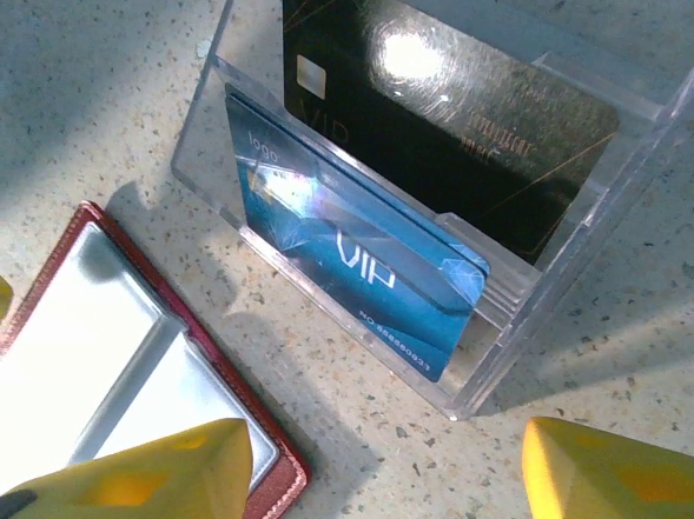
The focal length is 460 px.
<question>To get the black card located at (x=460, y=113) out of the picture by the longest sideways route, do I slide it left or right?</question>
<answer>left</answer>
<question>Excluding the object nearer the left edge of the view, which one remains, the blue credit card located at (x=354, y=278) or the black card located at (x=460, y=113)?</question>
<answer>the black card</answer>
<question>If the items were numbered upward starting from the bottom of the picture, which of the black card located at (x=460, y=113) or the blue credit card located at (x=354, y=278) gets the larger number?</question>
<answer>the black card</answer>
